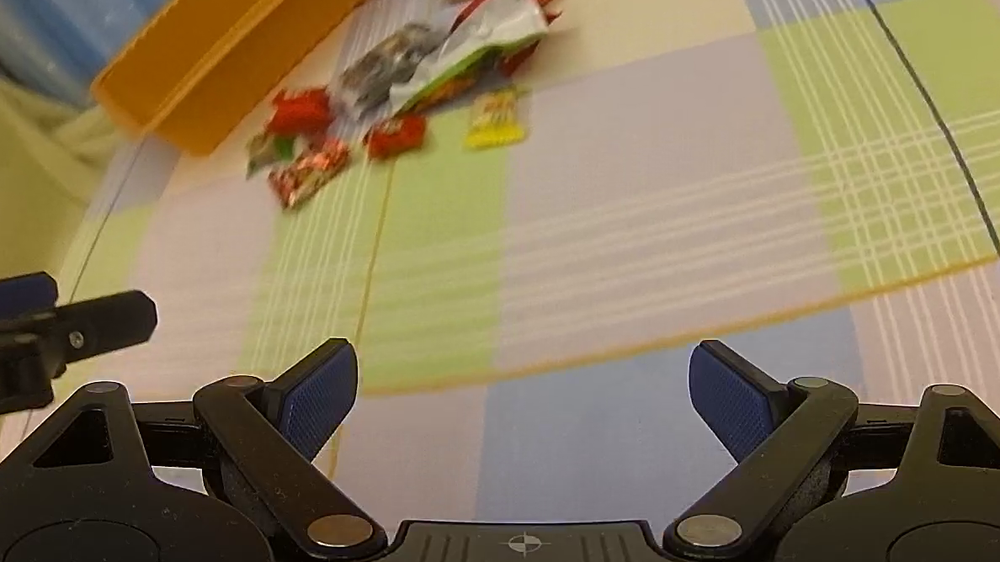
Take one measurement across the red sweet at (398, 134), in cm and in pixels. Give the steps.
Actual span ≈ 3.7 cm
Edges: (366, 146), (426, 125)
Apparent span = √((426 - 366)² + (146 - 125)²) = 64 px
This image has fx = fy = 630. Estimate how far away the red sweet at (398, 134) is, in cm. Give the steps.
Distance = focal length · actual span / apparent span = 630 · 3.7 / 64 = 36.4 cm
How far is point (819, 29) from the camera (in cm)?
31.1
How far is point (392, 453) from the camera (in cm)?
24.5
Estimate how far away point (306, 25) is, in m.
0.464
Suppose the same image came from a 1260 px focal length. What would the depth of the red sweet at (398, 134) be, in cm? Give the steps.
Distance = focal length · actual span / apparent span = 1260 · 3.7 / 64 = 72.8 cm
